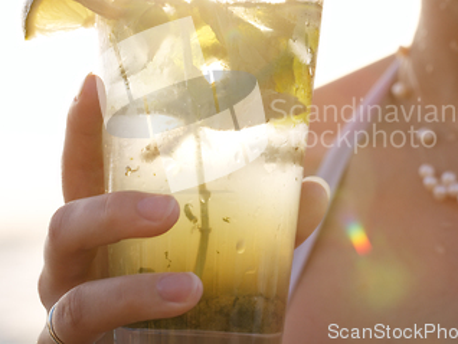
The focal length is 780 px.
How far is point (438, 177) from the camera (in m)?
0.453
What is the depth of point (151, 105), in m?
0.258
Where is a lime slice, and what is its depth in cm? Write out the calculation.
Position in the image: (52, 12)
Edge pixels: (23, 9), (94, 16)
Size in pixels = √((94 - 23)² + (16 - 9)²) = 71 px
Physical size ≈ 2.7 cm
Depth = focal length · physical size / size in pixels = 780 · 2.7 / 71 = 29.7 cm
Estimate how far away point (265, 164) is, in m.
0.263
